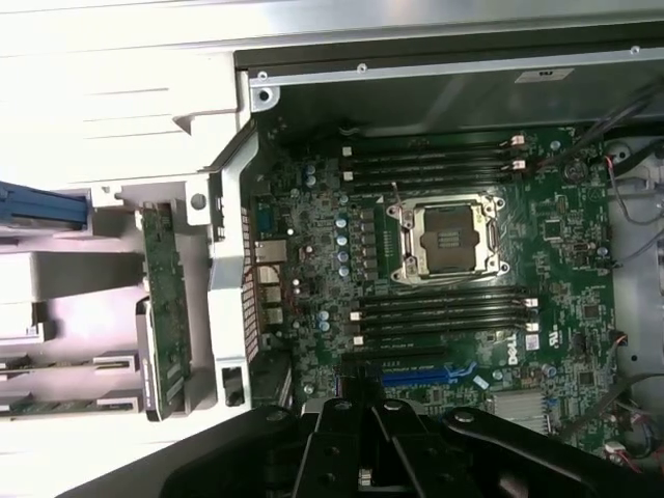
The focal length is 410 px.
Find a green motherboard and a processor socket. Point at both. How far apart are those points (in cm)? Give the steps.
Green motherboard: at (508, 337), depth ~ 35.5 cm
Processor socket: at (448, 230), depth ~ 35.2 cm
Difference in the image plane ~ 10.8 cm
Depth difference = 35.5 - 35.2 = 0.3 cm
Total distance = sqrt(difference in the image plane**2 + depth difference**2) = sqrt(10.8**2 + 0.3**2) = 10.8 cm
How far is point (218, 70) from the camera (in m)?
0.202
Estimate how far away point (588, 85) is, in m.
0.265
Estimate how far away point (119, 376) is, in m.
0.362
